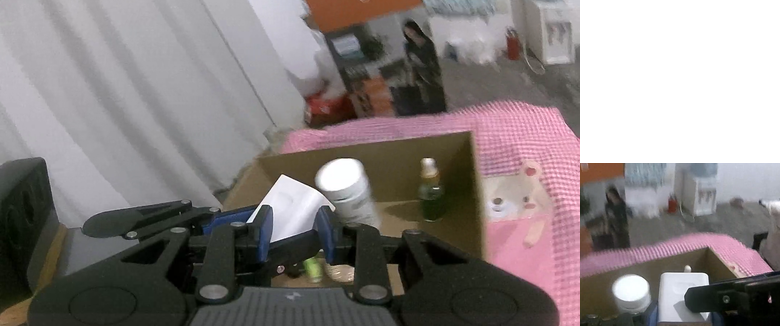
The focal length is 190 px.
Between the white plug adapter seen at (680, 297) and the open cardboard box seen at (582, 290), the lens is nearest to the white plug adapter.
Between the white plug adapter seen at (680, 297) and the open cardboard box seen at (582, 290), the distance is 0.22 m.
Given the surface at (642, 297) and the surface at (654, 198), the farther one from the lens is the surface at (654, 198).
